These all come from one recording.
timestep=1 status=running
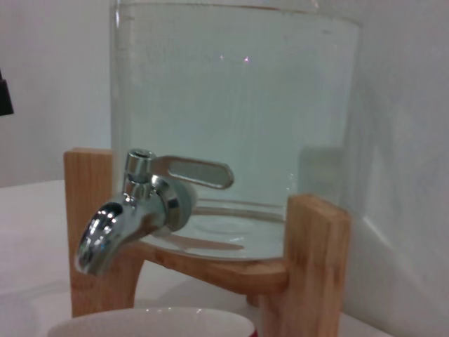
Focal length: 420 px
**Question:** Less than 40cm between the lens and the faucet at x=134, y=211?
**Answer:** yep

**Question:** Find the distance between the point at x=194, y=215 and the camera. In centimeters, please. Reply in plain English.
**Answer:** The z-distance from the camera to the point at x=194, y=215 is 24.0cm.

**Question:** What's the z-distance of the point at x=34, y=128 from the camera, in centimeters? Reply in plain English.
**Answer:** Relative to the camera, the point at x=34, y=128 sits at a depth of 80.1cm.

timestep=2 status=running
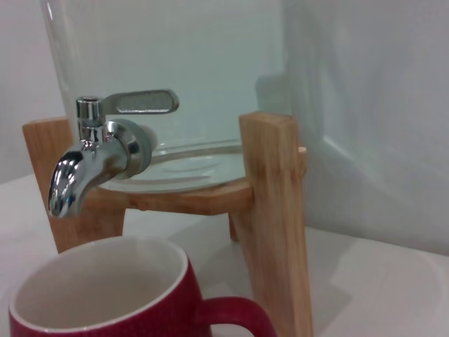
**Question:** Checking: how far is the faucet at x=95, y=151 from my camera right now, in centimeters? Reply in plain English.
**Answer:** The distance between the lens and the faucet at x=95, y=151 is 21.8cm.

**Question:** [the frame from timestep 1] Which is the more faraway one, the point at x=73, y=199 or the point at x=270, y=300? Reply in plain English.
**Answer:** Depth comparison of the point at x=73, y=199 and the point at x=270, y=300: the farther is the point at x=73, y=199.

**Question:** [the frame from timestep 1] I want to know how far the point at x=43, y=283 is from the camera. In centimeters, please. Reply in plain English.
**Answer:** The distance between the lens and the point at x=43, y=283 is 40.4cm.

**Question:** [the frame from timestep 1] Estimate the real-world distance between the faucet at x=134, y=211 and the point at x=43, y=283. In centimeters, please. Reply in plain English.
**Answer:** The 3D distance between the faucet at x=134, y=211 and the point at x=43, y=283 comes to 25.2cm.

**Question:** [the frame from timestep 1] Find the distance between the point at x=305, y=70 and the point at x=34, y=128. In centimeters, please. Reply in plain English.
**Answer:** A string stretched from the point at x=305, y=70 to the point at x=34, y=128 would measure 70.7cm.

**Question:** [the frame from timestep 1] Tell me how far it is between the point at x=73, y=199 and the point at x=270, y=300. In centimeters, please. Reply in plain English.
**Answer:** The real-world distance between the point at x=73, y=199 and the point at x=270, y=300 is approximately 14.9cm.

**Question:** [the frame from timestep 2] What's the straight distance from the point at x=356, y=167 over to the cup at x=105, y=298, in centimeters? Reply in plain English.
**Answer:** The distance from the point at x=356, y=167 to the cup at x=105, y=298 is 24.3cm.

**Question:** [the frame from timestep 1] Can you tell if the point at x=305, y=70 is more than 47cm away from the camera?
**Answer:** nope

